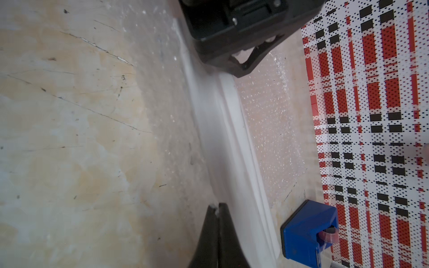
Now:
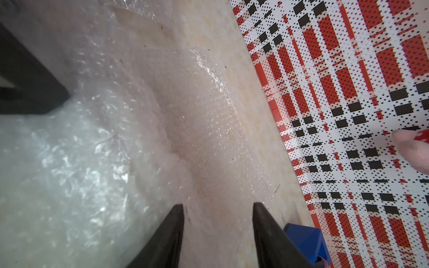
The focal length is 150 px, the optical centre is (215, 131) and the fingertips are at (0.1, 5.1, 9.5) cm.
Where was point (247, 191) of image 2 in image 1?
[286, 161]
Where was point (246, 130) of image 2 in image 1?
[292, 116]
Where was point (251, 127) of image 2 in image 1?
[295, 115]
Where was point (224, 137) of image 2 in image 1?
[278, 116]
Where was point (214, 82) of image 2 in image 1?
[278, 70]
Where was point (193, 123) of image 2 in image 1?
[262, 99]
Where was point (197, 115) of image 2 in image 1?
[265, 94]
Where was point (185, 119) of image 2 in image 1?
[258, 95]
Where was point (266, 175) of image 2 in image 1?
[302, 155]
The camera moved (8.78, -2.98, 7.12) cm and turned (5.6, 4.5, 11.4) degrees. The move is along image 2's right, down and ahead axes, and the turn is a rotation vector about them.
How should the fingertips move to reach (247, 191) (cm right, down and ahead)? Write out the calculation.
Match in image 1: (286, 161)
Lens distortion: small
Corrected for the turn = (286, 161) rotated by (-5.6, -4.5, -11.4) degrees = (279, 162)
Parallax in x = 279 - 247 = 32 px
Pixels from centre = 279 - 215 = 64 px
Depth = (focal length × move right - pixels from centre × move ahead) / parallax = (150 × 8.78 - 64 × 7.12) / 32 = (1317 - 455.68) / 32 = 861.32 / 32 = 26.9 cm
Right of the camera ≈ 5.6 cm
Down from the camera ≈ 10.0 cm
From the fingertips = (right, down, depth) - fingertips = (5.6, 10.0, 26.9) - (0.1, 5.1, 9.5) = (5.5, 4.9, 17.4) cm
Would closing now pinch that exact spot? no
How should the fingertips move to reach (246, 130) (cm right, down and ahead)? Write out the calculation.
Match in image 1: (292, 116)
Lens distortion: small
Corrected for the turn = (292, 116) rotated by (-5.6, -4.5, -11.4) degrees = (274, 118)
Parallax in x = 274 - 246 = 28 px
Pixels from centre = 274 - 215 = 59 px
Depth = (focal length × move right - pixels from centre × move ahead) / parallax = (150 × 8.78 - 59 × 7.12) / 28 = (1317 - 420.08) / 28 = 896.92 / 28 = 32.0 cm
Right of the camera = (x - centre x) × depth / focal length = (246 - 215) × 32.0 / 150 = 6.6 cm
Down from the camera = (y - centre y) × depth / focal length = (130 - 131) × 32.0 / 150 = -0.2 cm
From the fingertips = (right, down, depth) - fingertips = (6.6, -0.2, 32.0) - (0.1, 5.1, 9.5) = (6.5, -5.3, 22.5) cm
Would closing now pinch that exact spot? no
